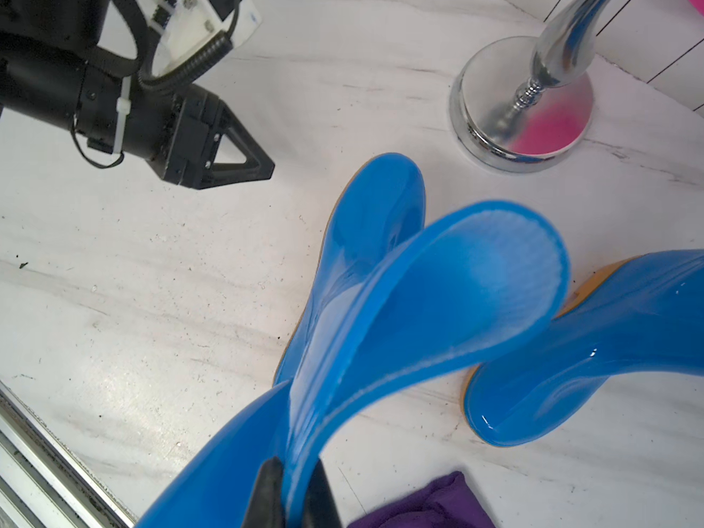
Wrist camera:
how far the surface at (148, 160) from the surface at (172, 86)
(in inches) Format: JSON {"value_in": 2.3}
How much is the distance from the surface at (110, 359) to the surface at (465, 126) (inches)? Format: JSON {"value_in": 18.3}
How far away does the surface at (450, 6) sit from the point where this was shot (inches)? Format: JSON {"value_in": 19.5}
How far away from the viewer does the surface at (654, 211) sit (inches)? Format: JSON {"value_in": 18.2}
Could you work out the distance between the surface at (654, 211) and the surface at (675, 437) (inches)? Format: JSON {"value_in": 8.7}
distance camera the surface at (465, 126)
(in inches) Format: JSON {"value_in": 17.3}
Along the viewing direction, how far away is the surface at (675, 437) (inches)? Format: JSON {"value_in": 16.1}
